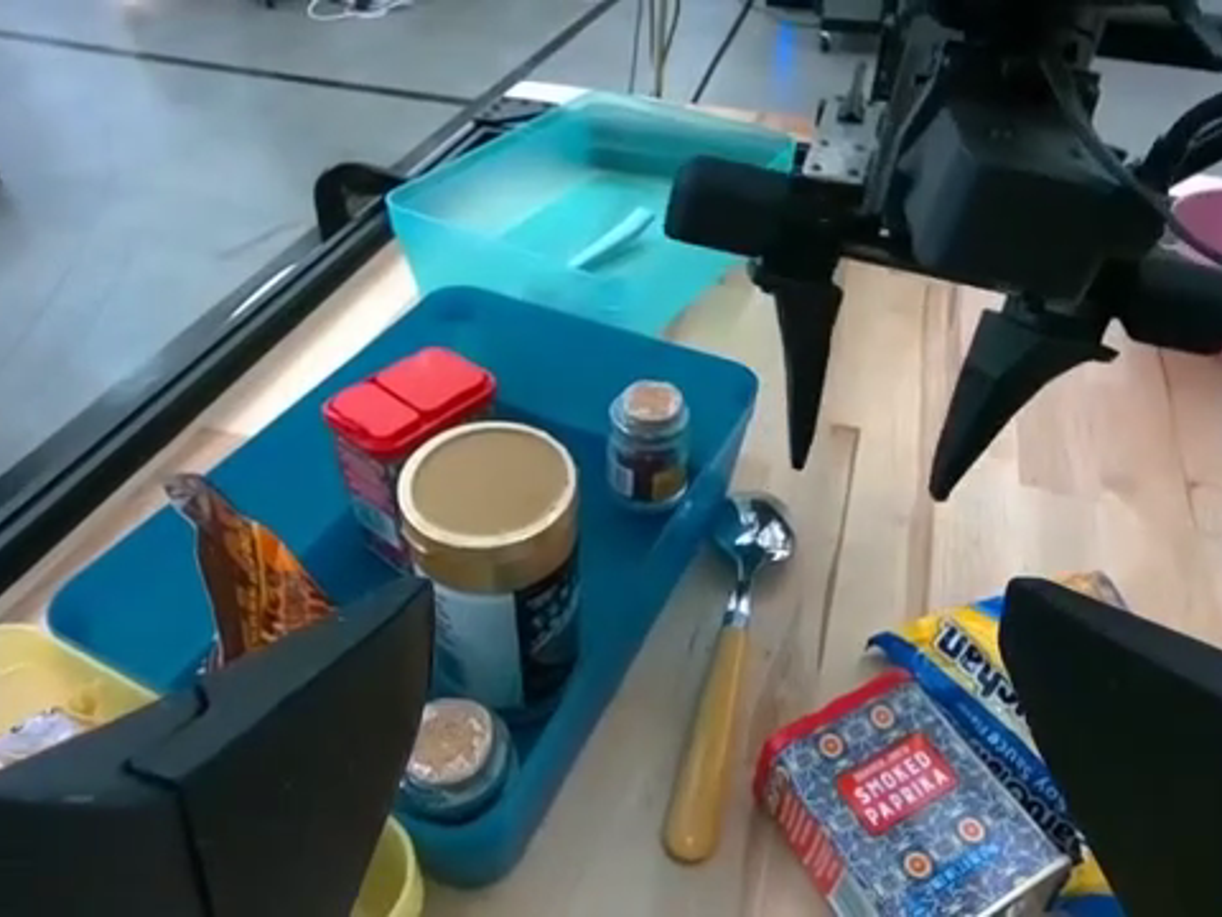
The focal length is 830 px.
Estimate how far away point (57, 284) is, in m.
2.283
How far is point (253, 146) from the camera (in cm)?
297.9
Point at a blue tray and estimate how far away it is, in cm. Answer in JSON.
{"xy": [131, 607], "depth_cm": 31.9}
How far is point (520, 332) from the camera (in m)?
0.451
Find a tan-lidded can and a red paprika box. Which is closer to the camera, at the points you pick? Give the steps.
Tan-lidded can: pixel (487, 480), depth ≈ 27.6 cm
Red paprika box: pixel (426, 393), depth ≈ 35.0 cm
Depths: 27.6 < 35.0
Closer to the camera: tan-lidded can
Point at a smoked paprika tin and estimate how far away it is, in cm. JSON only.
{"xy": [912, 836], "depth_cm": 26.0}
